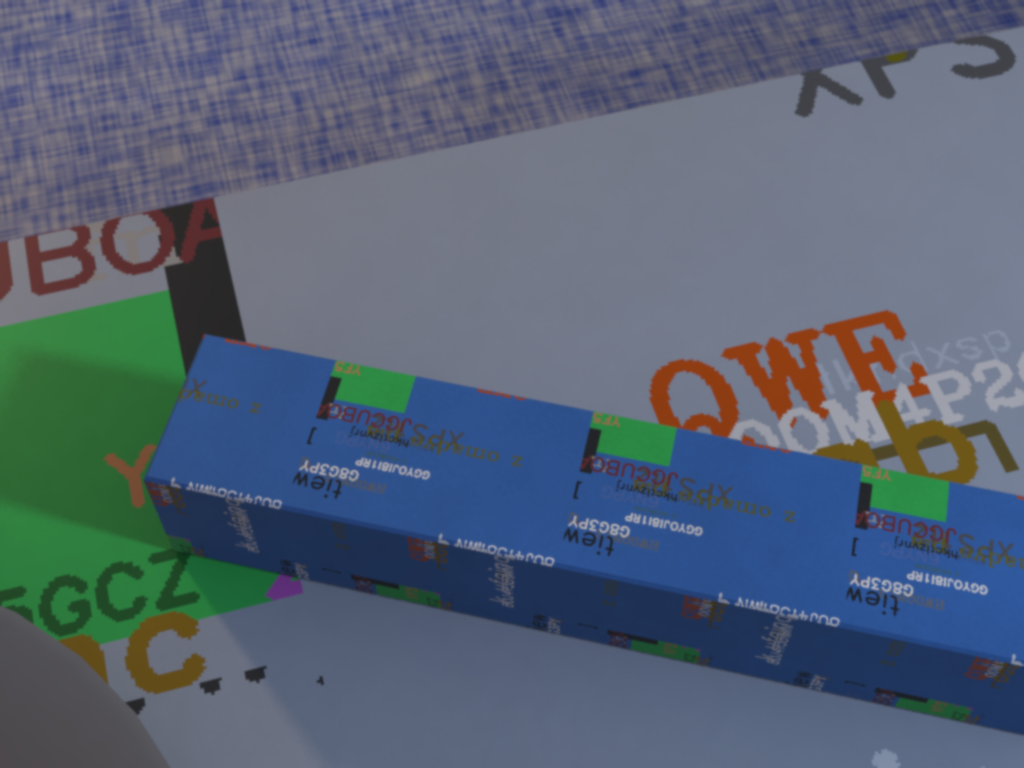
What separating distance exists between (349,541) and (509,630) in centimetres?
4.6

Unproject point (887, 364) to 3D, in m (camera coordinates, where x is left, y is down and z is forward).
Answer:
(-0.098, -0.005, 0.390)

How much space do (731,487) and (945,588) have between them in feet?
0.163

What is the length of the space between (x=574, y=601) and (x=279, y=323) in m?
0.119

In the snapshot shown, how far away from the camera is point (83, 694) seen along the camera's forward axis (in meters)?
0.319

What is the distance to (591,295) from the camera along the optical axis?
1.316 feet

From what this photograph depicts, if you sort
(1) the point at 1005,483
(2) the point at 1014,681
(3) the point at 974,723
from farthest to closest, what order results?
(1) the point at 1005,483 → (3) the point at 974,723 → (2) the point at 1014,681

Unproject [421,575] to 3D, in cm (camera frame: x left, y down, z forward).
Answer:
(2.1, 4.3, 33.8)

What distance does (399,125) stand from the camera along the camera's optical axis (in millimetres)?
1340

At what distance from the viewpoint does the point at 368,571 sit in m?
0.343

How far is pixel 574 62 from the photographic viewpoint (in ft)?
4.538

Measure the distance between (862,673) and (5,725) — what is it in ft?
0.613

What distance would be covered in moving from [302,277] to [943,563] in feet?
0.606

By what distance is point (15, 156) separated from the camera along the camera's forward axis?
4.328ft

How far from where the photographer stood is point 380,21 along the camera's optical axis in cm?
141.1

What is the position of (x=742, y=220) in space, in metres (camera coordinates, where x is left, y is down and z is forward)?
(-0.064, -0.046, 0.415)

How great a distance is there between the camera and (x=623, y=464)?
0.331 m

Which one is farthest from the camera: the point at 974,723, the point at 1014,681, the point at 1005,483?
the point at 1005,483

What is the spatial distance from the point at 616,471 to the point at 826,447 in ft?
0.238

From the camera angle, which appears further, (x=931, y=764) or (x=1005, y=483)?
(x=1005, y=483)

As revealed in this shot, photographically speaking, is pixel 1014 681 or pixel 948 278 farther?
pixel 948 278

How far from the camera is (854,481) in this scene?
0.329 m

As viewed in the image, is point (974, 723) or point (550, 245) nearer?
point (974, 723)
